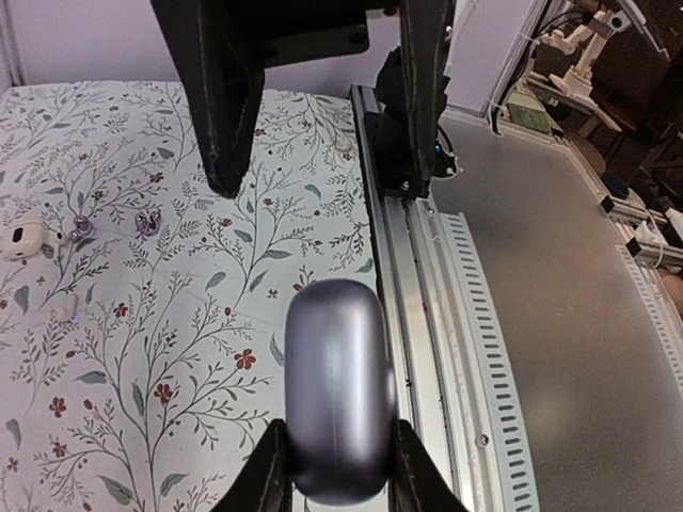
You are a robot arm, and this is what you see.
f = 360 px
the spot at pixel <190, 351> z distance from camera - 11 inches.
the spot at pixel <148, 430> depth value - 9 inches.
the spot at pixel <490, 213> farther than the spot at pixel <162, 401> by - 9 inches.
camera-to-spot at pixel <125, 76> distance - 22 inches.
